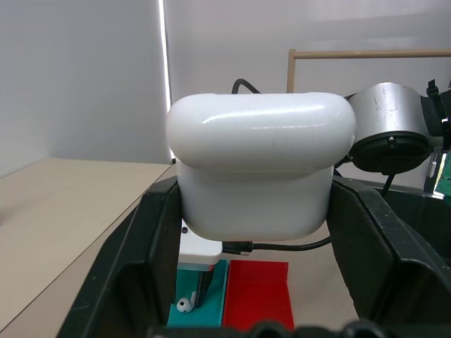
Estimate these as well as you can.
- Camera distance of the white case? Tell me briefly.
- 7.8 centimeters.
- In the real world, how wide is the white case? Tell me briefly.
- roughly 4.6 centimeters
